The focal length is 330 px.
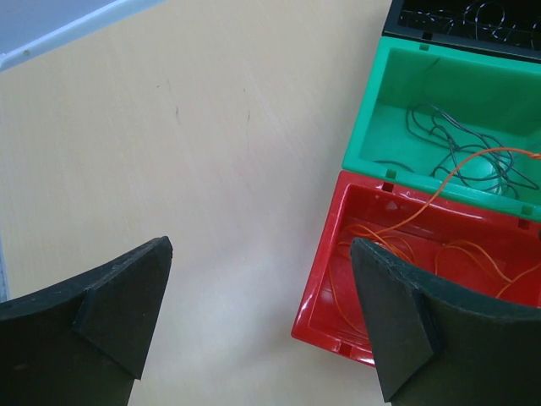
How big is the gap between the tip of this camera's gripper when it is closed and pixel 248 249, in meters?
0.157

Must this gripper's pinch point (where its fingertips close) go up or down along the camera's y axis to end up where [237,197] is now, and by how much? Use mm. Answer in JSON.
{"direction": "up", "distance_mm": 26}

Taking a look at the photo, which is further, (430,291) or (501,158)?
(501,158)

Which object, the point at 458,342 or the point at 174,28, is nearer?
the point at 458,342

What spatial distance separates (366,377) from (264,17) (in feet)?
1.255

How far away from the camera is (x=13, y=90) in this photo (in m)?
0.391

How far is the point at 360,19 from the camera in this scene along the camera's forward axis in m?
0.361

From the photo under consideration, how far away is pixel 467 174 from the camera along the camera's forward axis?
0.298m

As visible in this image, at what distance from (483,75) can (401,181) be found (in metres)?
0.118

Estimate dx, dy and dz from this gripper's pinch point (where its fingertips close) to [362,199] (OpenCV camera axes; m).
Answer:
(0.075, -0.023, 0.105)

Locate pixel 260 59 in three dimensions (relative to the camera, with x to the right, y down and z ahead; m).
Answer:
(-0.013, -0.162, 0.361)

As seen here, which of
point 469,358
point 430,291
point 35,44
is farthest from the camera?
point 35,44

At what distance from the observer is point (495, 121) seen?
29.5cm

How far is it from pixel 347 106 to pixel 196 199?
0.177 m

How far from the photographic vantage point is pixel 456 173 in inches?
11.75

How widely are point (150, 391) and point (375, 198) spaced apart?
0.247m

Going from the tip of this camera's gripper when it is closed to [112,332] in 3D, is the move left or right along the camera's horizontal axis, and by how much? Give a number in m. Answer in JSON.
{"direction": "left", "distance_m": 0.042}

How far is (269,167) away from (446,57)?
174mm

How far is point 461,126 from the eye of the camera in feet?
1.012

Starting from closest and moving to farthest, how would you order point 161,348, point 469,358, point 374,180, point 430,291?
point 469,358
point 430,291
point 374,180
point 161,348

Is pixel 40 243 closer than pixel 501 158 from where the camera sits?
No

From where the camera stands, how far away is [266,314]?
0.941 ft

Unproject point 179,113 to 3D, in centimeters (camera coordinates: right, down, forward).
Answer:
(-10.0, -10.1, 35.3)

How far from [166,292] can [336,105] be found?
0.244 meters

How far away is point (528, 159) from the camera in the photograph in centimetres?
29.6

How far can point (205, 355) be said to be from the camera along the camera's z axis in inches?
11.16

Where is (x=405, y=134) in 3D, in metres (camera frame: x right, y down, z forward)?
(0.127, -0.071, 0.317)
